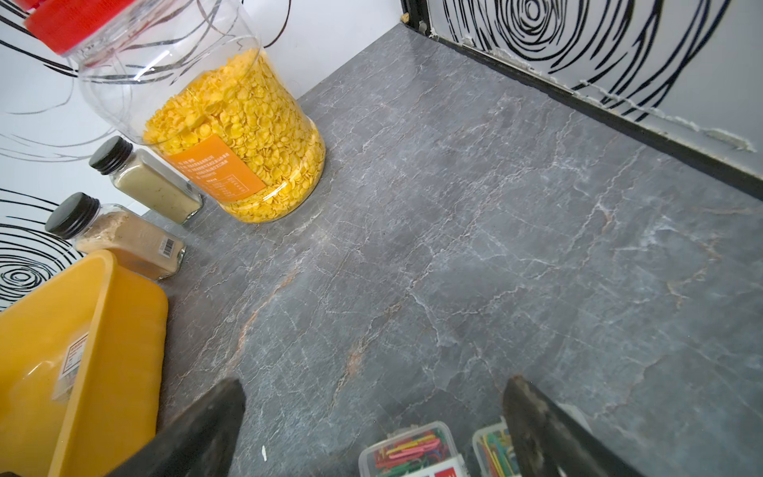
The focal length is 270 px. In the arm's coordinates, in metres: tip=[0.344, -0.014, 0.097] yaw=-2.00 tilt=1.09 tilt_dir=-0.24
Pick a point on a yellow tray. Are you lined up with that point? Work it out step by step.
Yellow tray: pixel (64, 436)
Going straight down, the gripper lands at: (423, 407)
Error right in the image: about -0.208 m
Error up in the image: about -0.016 m
Image right, in the arm's axes = (cos(yaw), sin(yaw)) = (cos(-2.00), sin(-2.00)) = (-0.416, -0.909)
Image up, in the arm's axes = (-sin(yaw), cos(yaw)) = (0.909, -0.416)
Move = error right * image right + error up * image up = -0.208 * (-0.416, -0.909) + (-0.016) * (0.909, -0.416) = (0.072, 0.196) m
New position = tip + move = (0.344, -0.014) + (0.072, 0.196) = (0.416, 0.182) m
Distance to move = sqrt(0.072^2 + 0.196^2) = 0.209 m
Lined up (within 0.02 m)? 0.209 >= 0.02, so no
